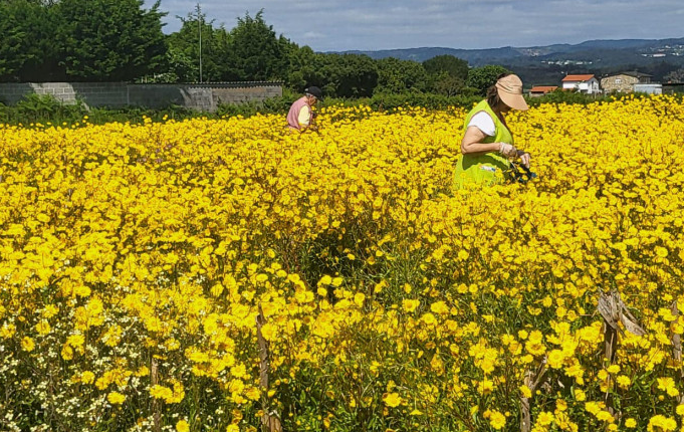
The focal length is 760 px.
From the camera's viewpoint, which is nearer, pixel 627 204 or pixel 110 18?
pixel 627 204

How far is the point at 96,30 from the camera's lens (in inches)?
1333

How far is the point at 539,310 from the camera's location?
147 inches

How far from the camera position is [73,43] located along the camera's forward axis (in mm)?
33214

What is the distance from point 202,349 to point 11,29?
33.2 m

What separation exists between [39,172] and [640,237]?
20.7ft

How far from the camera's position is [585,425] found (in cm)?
311

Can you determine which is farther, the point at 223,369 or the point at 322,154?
the point at 322,154

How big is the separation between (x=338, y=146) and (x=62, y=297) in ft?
17.0

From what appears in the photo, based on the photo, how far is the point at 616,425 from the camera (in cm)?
270

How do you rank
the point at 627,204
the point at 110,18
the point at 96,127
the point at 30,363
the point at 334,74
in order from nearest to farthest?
the point at 30,363
the point at 627,204
the point at 96,127
the point at 110,18
the point at 334,74

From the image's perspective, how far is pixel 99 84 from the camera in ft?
110

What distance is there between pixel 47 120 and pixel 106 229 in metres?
16.3

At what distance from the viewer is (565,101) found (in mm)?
21947

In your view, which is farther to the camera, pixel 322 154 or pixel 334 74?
pixel 334 74

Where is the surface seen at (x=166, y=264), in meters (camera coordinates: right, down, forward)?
(-1.06, 0.29, 4.58)

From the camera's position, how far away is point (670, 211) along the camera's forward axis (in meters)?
5.31

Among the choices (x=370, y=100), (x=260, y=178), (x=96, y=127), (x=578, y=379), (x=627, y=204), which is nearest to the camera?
(x=578, y=379)

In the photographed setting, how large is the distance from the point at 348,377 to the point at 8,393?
4.49ft

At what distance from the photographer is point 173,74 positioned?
172 ft

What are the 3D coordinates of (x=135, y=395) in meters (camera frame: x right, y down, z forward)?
(-0.89, 0.77, 3.28)

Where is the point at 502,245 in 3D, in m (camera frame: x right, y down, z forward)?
(0.92, 0.17, 4.36)

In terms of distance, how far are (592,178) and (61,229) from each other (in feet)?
14.5
